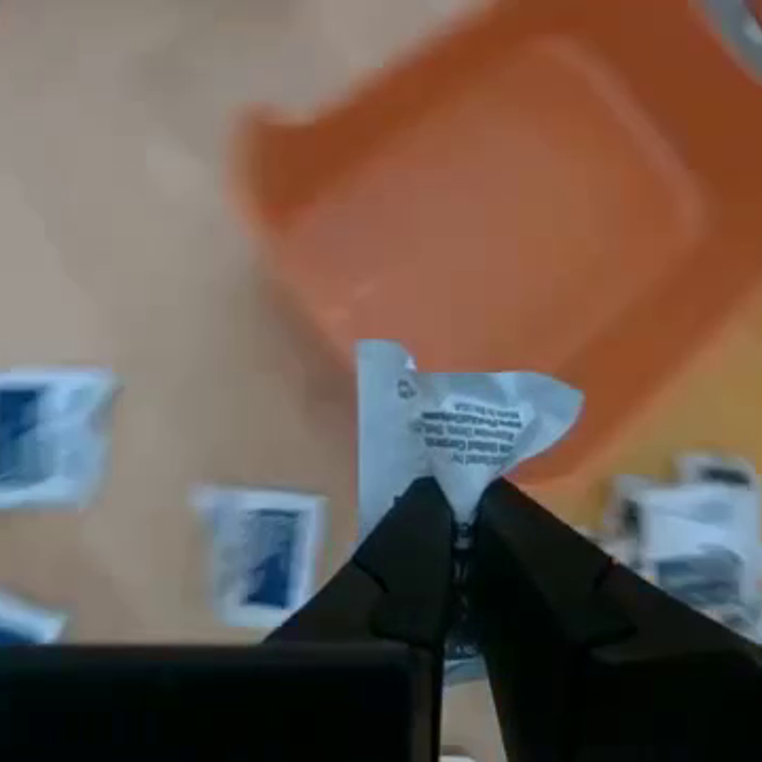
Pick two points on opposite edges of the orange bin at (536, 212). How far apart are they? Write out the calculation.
Physical size ≈ 14.4 cm
Edge pixels: (427, 47), (721, 327)
Size in pixels = √((721 − 427)² + (327 − 47)²) = 406 px
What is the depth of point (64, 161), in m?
0.252
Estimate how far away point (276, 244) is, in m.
0.259
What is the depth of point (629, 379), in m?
0.236
